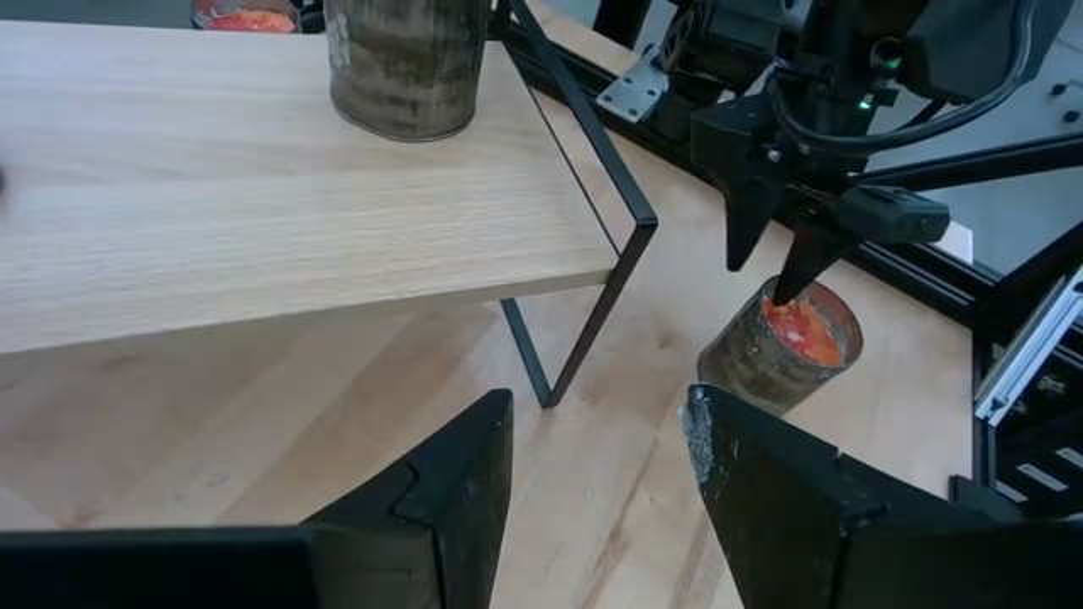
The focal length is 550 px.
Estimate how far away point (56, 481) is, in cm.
28.2
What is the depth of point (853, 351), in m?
0.35
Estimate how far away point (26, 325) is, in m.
0.18
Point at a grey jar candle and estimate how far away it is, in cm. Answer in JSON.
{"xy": [403, 43], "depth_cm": 24.1}
